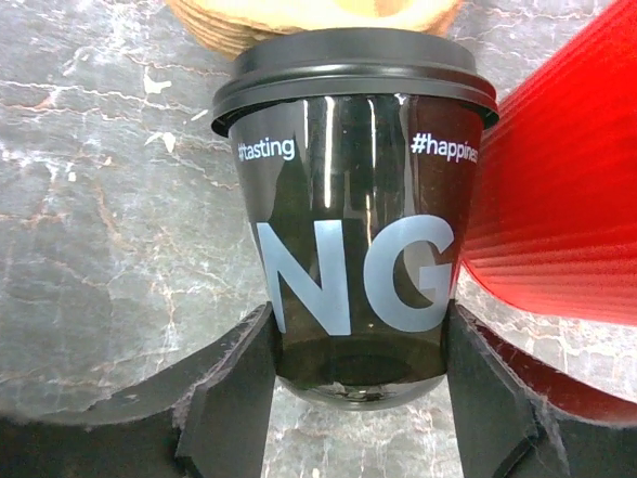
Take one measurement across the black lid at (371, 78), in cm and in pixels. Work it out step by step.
Actual size ≈ 6.3 cm
Edge pixels: (225, 84), (476, 75)
Size in pixels = sqrt((476 - 225)^2 + (84 - 75)^2) = 251 px
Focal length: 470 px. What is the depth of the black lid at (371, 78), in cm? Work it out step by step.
Distance from the camera = focal length * actual size / size in pixels = 470 * 6.3 / 251 = 11.8 cm
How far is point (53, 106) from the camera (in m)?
0.197
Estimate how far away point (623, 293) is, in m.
0.124
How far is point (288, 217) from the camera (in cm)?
12.1
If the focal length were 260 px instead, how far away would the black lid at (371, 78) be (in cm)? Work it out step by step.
Distance from the camera = focal length * actual size / size in pixels = 260 * 6.3 / 251 = 6.5 cm
